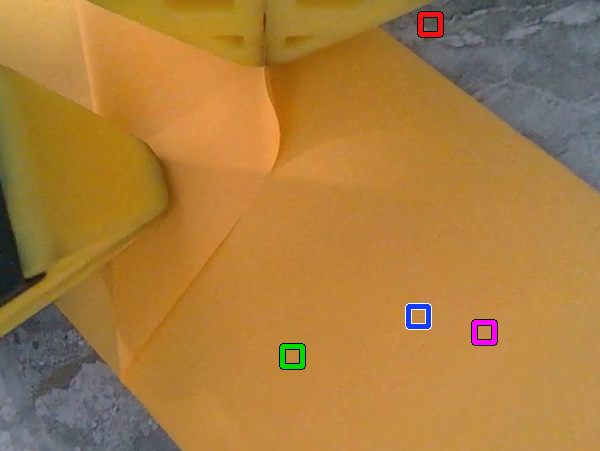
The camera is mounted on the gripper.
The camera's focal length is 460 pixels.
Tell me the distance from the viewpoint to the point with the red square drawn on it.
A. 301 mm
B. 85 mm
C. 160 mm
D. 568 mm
B
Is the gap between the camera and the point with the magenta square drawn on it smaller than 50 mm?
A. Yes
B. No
B
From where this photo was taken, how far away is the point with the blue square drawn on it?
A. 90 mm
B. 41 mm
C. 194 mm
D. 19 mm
A
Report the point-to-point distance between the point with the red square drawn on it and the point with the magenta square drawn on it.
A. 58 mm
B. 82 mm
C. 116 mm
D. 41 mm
A
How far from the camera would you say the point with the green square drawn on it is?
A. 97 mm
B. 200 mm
A
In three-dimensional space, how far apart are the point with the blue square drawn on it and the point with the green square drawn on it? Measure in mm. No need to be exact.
27 mm
